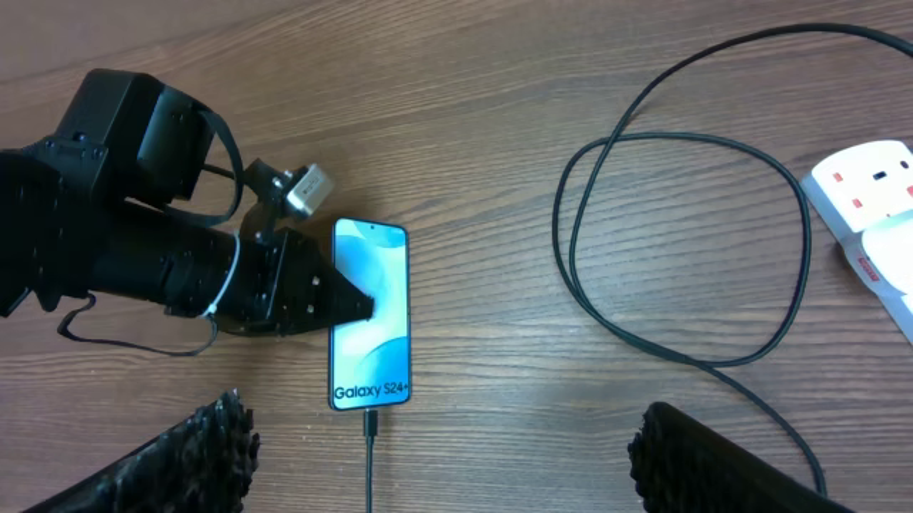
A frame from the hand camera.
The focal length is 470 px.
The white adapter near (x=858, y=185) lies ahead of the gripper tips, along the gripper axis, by 25 cm.
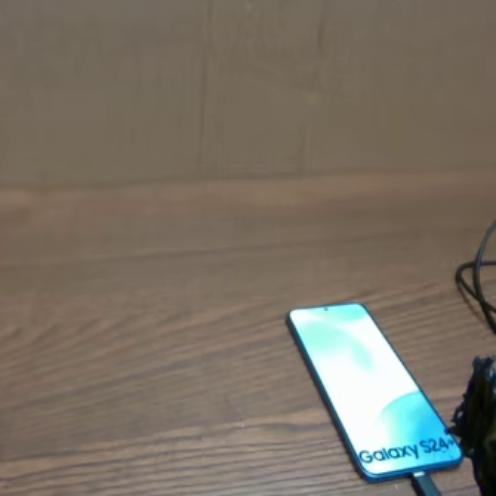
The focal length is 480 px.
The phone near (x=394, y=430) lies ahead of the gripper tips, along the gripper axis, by 17 cm.
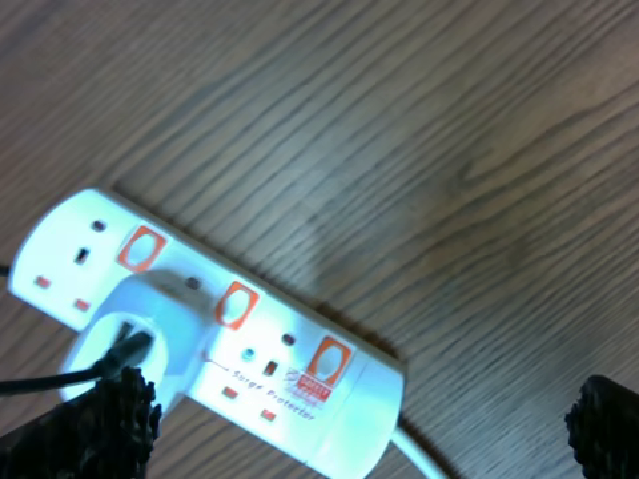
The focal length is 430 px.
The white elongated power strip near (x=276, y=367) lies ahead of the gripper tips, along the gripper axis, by 10 cm.
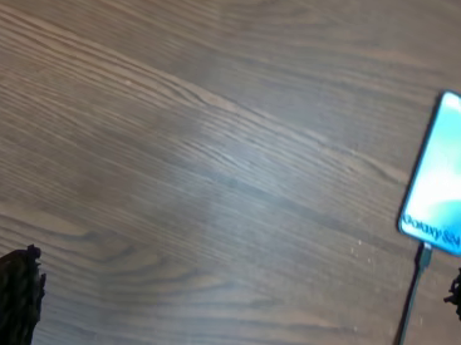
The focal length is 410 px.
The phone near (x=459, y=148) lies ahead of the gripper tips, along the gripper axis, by 30 cm.
